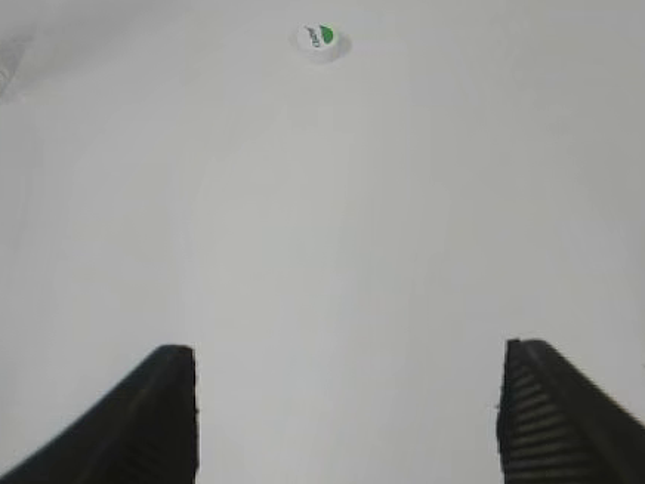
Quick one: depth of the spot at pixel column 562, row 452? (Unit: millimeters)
91
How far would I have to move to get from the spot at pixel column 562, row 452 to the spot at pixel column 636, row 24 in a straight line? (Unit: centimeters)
55.1
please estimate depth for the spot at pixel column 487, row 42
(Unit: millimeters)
548
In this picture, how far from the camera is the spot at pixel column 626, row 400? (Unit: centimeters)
37.3
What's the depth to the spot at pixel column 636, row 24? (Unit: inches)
22.0
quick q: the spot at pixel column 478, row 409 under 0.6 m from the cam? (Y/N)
Y
